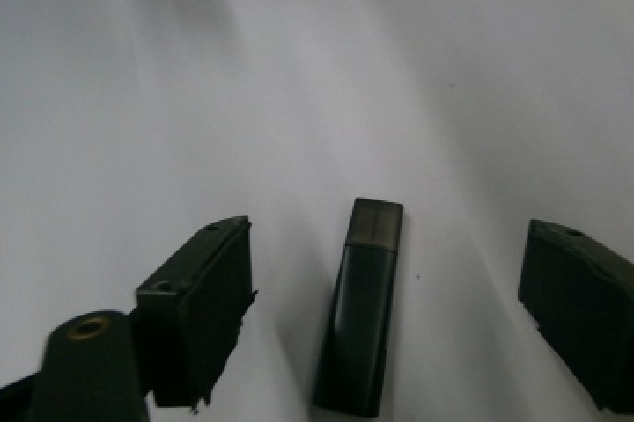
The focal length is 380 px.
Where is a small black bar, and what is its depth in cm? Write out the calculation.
Location: (354, 347)
Edges: (333, 303), (390, 311)
Size in the image = √((390 - 333)² + (311 - 303)²) = 58 px
Real size ≈ 1.6 cm
Depth = focal length × real size / size in the image = 380 × 1.6 / 58 = 10.5 cm
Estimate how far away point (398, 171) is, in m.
0.131
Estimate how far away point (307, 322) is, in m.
0.116
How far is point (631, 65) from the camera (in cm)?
14.0
